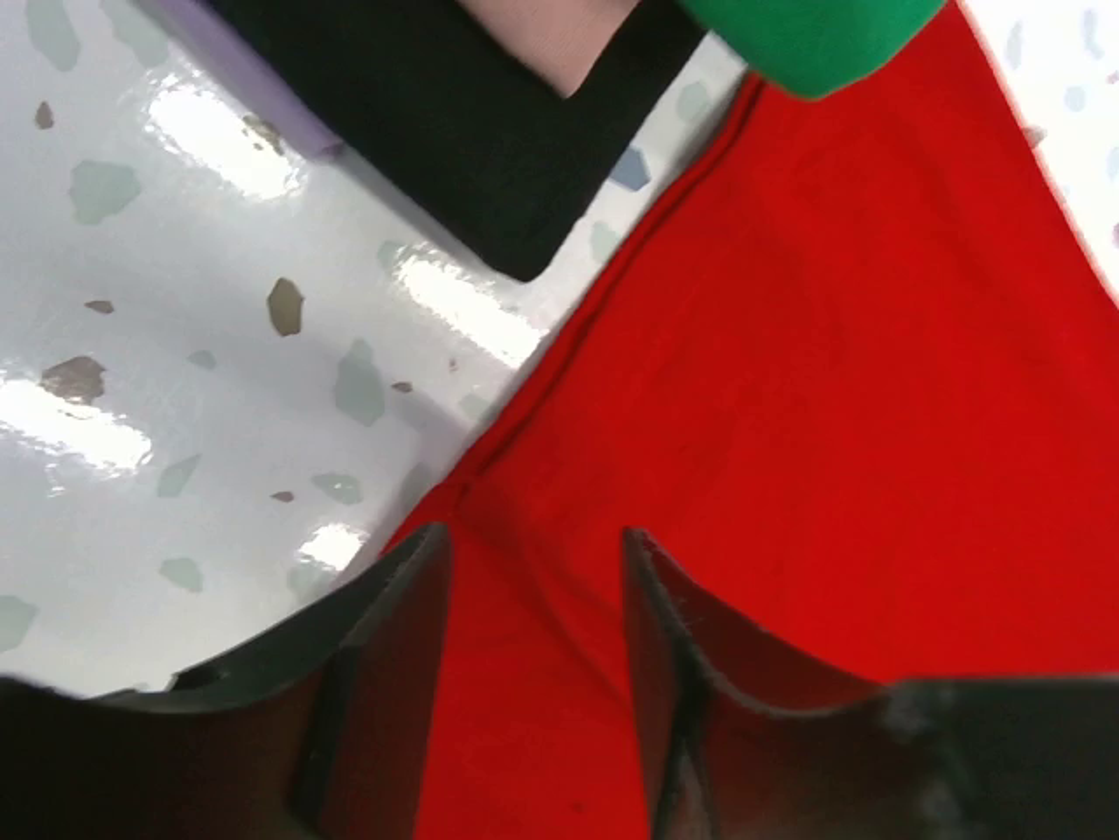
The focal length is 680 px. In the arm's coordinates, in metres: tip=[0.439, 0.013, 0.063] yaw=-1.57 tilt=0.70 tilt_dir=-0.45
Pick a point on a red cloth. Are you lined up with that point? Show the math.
Red cloth: pixel (836, 375)
Going straight down, the gripper lands at: (479, 473)
Gap right in the picture ~ 0.125 m
Gap up in the picture ~ 0.023 m
Picture right, in the arm's axes = (cos(yaw), sin(yaw)) = (cos(-1.57), sin(-1.57)) = (0.001, -1.000)
Picture up, in the arm's axes = (-sin(yaw), cos(yaw)) = (1.000, 0.001)
Move = gap right * picture right + gap up * picture up = 0.125 * (0.001, -1.000) + 0.023 * (1.000, 0.001) = (0.023, -0.125) m
New position = tip + move = (0.439, 0.013) + (0.023, -0.125) = (0.462, -0.112) m
Distance to move = sqrt(0.023**2 + (-0.125)**2) = 0.127 m
Lined up (within 0.02 m)? 0.127 >= 0.02, so no
